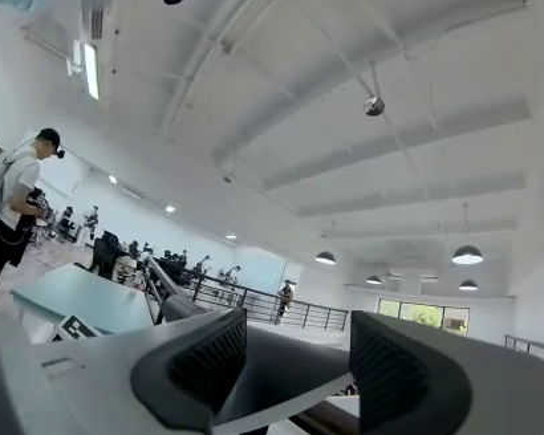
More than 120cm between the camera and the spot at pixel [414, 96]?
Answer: Yes.
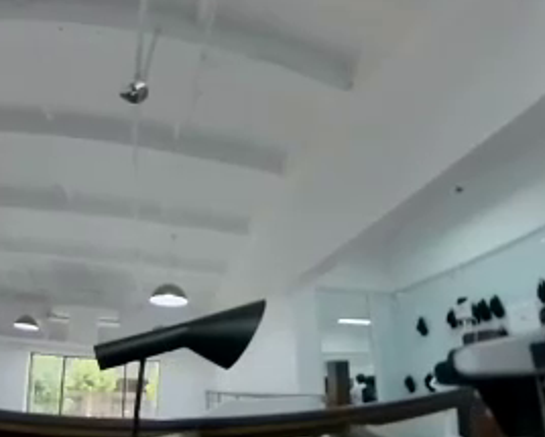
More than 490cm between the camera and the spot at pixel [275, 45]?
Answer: No.
